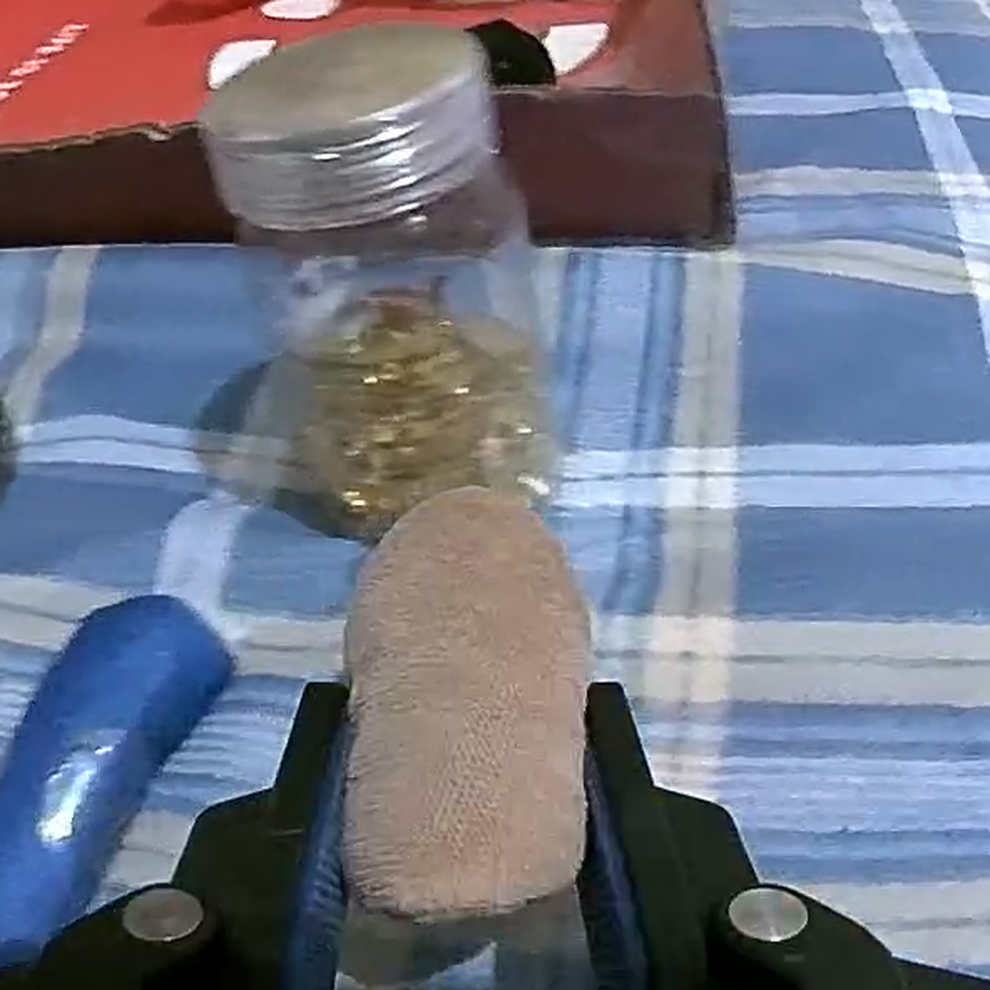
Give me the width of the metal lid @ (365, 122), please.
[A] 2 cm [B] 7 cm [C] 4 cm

[C]

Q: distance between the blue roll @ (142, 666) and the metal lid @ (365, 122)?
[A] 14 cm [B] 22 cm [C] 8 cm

[C]

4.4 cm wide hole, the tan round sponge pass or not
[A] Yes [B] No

[A]

